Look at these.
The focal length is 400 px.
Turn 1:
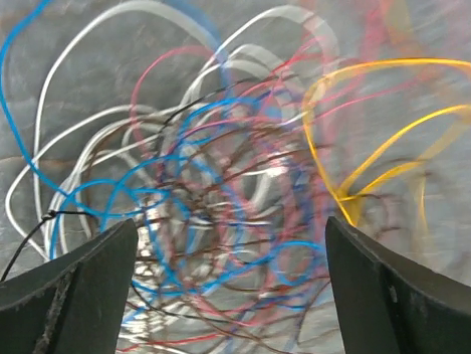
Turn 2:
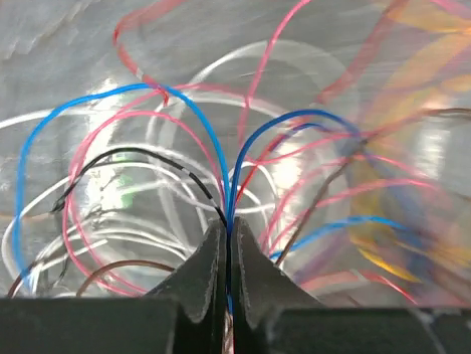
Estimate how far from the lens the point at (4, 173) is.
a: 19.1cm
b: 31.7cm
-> a
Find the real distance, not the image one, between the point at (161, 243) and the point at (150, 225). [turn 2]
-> 1.2cm
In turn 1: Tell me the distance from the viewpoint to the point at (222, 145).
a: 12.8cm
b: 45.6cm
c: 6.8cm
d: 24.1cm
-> d
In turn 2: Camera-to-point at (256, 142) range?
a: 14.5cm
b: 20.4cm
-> b
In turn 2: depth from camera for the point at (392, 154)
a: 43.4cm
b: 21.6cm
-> b
